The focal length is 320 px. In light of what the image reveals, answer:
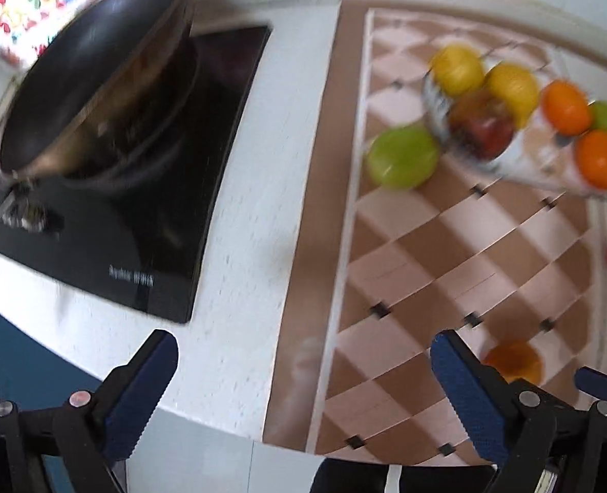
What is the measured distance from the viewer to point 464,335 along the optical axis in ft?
0.786

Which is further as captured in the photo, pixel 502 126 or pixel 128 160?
pixel 128 160

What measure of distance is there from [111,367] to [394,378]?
11.91 inches

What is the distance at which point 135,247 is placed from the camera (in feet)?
1.025

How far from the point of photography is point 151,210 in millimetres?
319

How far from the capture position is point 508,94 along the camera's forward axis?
0.227 metres

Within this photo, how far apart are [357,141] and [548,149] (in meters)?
0.216

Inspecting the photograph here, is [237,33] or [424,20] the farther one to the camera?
[237,33]

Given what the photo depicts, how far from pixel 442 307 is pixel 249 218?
0.197 meters

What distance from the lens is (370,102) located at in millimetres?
305

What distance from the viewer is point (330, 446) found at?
0.779 feet

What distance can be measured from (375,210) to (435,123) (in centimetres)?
10.1

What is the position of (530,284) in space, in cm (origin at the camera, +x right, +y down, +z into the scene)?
(21.3, 3.6, 23.6)

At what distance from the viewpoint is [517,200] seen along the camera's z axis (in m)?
0.255

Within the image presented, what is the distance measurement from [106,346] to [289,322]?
22.2 centimetres

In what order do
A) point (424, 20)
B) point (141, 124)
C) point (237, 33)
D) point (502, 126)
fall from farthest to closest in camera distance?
point (237, 33) > point (424, 20) > point (141, 124) > point (502, 126)

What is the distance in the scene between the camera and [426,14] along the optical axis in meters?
0.325

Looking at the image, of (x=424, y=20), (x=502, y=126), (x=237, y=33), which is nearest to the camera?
(x=502, y=126)

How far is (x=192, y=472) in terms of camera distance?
0.973 m

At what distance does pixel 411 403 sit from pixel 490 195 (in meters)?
0.206

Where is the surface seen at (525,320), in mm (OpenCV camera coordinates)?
(204, 69, 230)

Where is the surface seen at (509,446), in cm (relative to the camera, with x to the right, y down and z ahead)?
(5.0, 4.9, 5.2)
